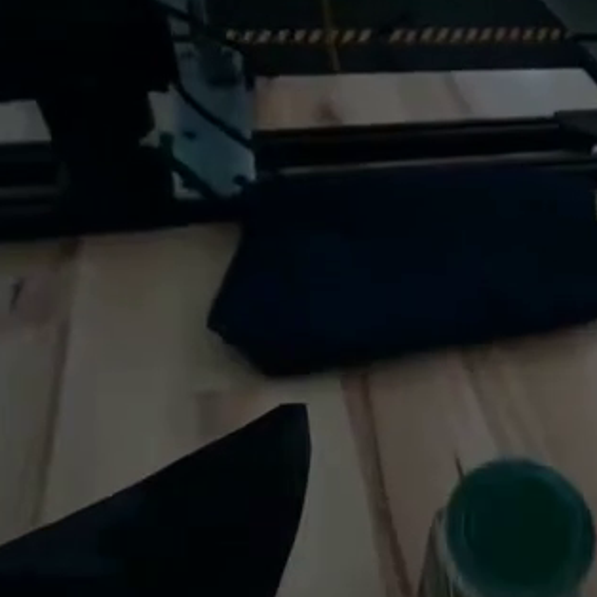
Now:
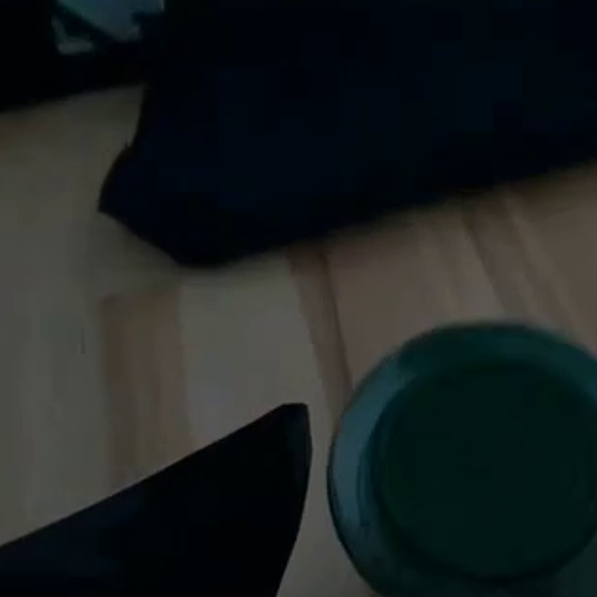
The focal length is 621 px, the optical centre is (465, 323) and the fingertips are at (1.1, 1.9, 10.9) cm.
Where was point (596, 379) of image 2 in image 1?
[571, 489]
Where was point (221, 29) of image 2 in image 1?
[303, 202]
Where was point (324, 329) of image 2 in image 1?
[364, 434]
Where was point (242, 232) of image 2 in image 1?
[312, 356]
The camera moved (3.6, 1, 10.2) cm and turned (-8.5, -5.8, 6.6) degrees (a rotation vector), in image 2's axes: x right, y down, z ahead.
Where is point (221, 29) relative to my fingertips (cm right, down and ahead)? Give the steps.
Same point in image 1: (303, 202)
Lens distortion: small
Corrected for the turn = (303, 202) rotated by (8.5, 5.8, -6.6) degrees = (345, 123)
Parallax in x = 345 - 221 = 124 px
Pixels from centre = 345 - 465 = -120 px
Depth = (focal length * move right - pixels from centre * move ahead) / parallax = (621 * 3.6 - (-120) * 10.2) / 124 = (2235.6 - (-1224)) / 124 = 3459.6 / 124 = 27.9 cm
Right of the camera ~ -11.1 cm
Down from the camera ~ -13.4 cm
Offset = (right, down, depth) - fingertips = (-11.1, -13.4, 27.9) - (1.1, 1.9, 10.9) = (-12.2, -15.3, 17.0) cm
Between the fingers? no
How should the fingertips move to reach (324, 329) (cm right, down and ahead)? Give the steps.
Same point in image 1: (364, 434)
Lens distortion: small
Corrected for the turn = (364, 434) rotated by (8.5, 5.8, -6.6) degrees = (437, 347)
Parallax in x = 437 - 324 = 113 px
Pixels from centre = 437 - 465 = -28 px
Depth = (focal length * move right - pixels from centre * move ahead) / parallax = (621 * 3.6 - (-28) * 10.2) / 113 = (2235.6 - (-285.6)) / 113 = 2521.2 / 113 = 22.3 cm
Right of the camera = (x - centre x) * depth / focal length = (324 - 465) * 22.3 / 621 = -5.1 cm
Down from the camera = (y - centre y) * depth / focal length = (329 - 323) * 22.3 / 621 = 0.2 cm
Offset = (right, down, depth) - fingertips = (-5.1, 0.2, 22.3) - (1.1, 1.9, 10.9) = (-6.2, -1.7, 11.4) cm
Between the fingers? no
